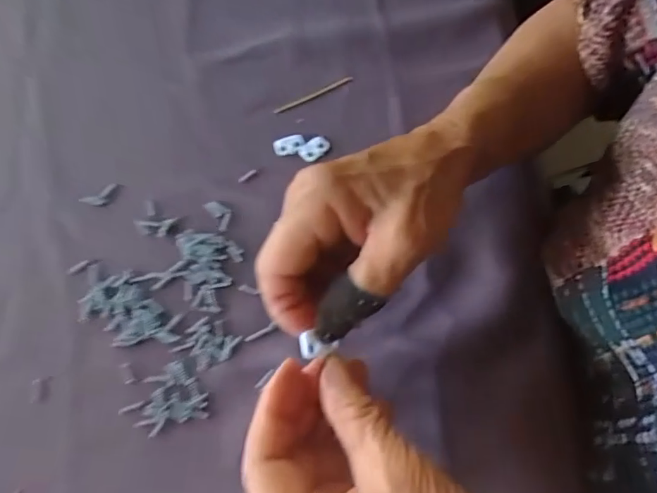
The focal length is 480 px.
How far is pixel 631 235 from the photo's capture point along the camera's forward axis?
213 millimetres

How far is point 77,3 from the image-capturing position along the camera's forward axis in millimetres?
397

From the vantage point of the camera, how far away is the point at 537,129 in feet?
0.86

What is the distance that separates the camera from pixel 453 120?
232 millimetres

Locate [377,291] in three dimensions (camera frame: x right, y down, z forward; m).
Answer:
(0.020, 0.018, 0.196)

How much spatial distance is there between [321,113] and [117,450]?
242 mm

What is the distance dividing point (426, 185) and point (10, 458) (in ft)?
0.85

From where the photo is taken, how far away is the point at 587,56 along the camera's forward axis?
10.88 inches

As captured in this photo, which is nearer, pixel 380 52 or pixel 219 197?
pixel 219 197

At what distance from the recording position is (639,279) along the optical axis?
0.669 ft

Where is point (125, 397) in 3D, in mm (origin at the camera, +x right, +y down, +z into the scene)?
(-111, 83, 269)

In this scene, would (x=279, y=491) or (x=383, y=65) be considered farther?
(x=383, y=65)

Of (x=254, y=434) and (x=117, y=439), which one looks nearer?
(x=254, y=434)

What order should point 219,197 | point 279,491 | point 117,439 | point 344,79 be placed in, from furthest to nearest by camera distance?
1. point 344,79
2. point 219,197
3. point 117,439
4. point 279,491

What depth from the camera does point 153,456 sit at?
0.835 feet

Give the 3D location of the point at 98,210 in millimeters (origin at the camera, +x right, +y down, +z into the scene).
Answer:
(-146, -23, 313)

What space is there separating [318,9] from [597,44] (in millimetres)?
196

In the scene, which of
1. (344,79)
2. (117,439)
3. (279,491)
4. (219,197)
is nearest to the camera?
(279,491)

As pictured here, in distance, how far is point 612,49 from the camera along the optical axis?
266 mm

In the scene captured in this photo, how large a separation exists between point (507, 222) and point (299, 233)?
158 mm

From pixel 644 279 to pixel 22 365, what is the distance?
32.2 centimetres

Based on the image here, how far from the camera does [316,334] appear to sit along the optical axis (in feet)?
0.69

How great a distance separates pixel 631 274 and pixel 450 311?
0.316 ft
